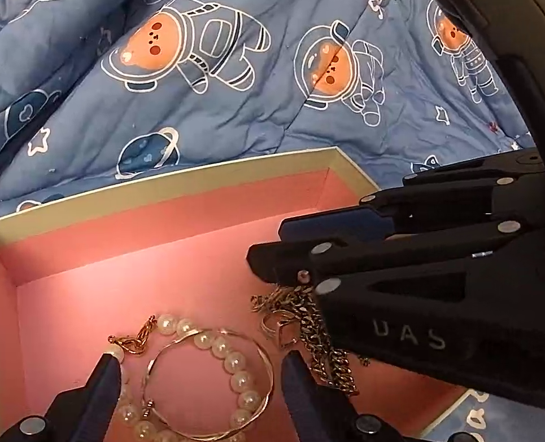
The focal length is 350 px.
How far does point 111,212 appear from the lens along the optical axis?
0.15m

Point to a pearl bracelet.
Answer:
(203, 385)

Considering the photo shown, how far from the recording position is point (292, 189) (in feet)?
0.69

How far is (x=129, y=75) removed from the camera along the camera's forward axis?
0.20 m

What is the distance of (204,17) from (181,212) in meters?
0.14

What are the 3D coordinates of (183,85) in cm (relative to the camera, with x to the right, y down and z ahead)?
(-5.6, -9.4, 21.9)

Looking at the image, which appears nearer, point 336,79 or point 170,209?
point 170,209

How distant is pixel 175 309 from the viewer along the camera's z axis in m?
0.16

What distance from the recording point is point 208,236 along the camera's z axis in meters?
0.20

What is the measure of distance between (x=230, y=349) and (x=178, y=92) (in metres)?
0.17

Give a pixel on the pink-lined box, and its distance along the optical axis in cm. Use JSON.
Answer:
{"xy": [147, 238], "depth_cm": 17.7}

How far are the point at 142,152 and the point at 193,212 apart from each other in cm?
8.2

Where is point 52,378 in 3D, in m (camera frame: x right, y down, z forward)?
(-0.095, 0.068, 0.118)

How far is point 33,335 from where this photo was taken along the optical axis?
0.13 metres

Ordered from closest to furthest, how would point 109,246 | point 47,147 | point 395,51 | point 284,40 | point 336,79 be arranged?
point 109,246 < point 47,147 < point 284,40 < point 336,79 < point 395,51

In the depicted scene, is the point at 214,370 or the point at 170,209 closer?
the point at 214,370

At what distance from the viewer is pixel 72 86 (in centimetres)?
20.7

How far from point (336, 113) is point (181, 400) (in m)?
0.24

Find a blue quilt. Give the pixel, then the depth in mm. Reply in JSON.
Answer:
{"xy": [203, 74], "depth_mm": 223}

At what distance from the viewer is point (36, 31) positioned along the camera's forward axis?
6.39 inches
